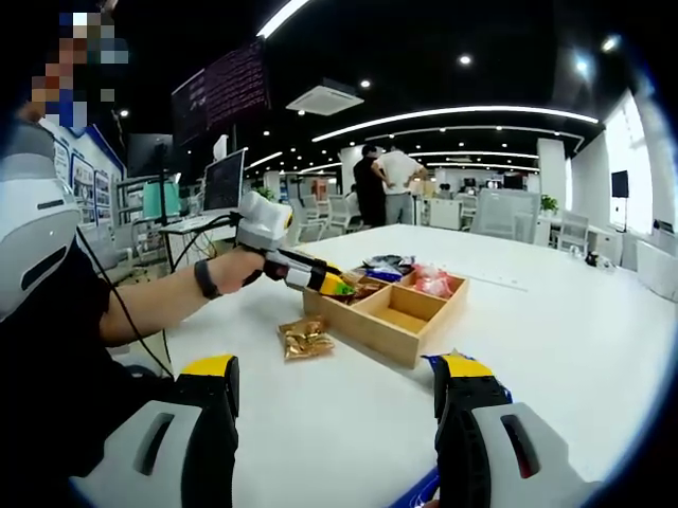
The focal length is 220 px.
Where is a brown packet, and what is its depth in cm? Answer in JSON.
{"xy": [304, 338], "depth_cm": 27.7}
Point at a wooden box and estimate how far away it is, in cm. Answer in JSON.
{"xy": [400, 330], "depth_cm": 22.8}
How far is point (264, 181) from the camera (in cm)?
518.6
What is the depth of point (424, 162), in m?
5.287
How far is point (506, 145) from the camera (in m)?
4.358
